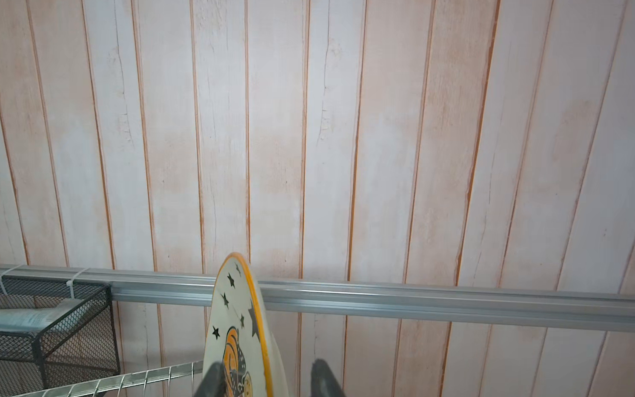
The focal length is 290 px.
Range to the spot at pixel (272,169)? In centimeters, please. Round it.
39
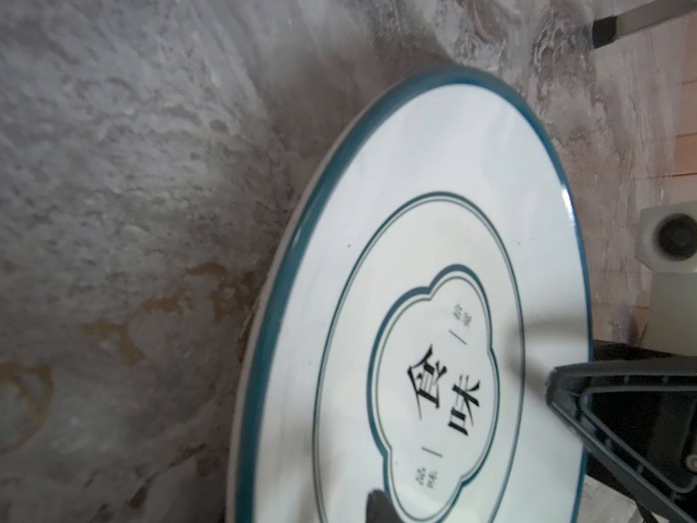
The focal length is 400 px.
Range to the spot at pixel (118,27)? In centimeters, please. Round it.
7
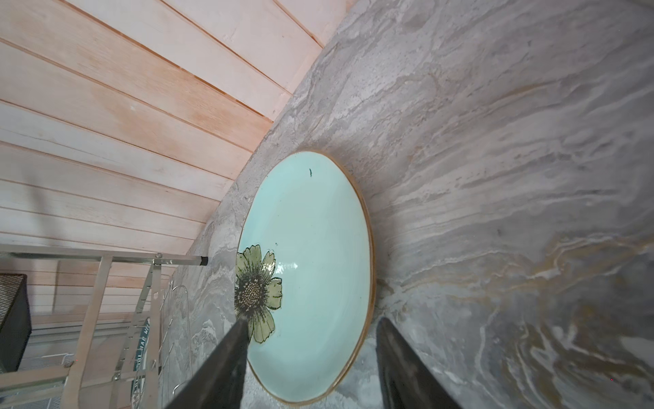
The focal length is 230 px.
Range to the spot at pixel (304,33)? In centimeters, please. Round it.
27
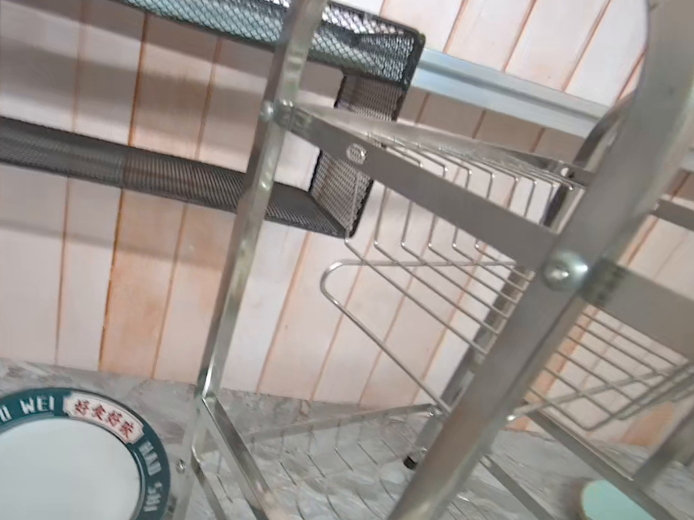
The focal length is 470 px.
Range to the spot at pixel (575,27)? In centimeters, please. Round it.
55
